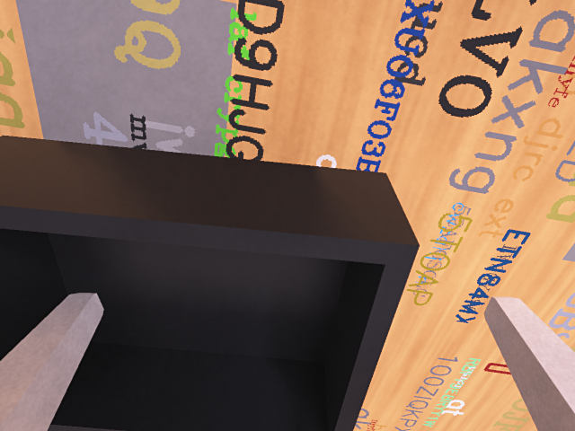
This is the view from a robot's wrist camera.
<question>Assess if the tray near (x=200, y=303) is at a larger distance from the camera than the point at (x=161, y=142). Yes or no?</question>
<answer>Yes.</answer>
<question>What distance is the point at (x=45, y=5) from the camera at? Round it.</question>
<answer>10cm.</answer>
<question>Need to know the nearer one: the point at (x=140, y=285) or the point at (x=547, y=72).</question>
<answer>The point at (x=547, y=72).</answer>
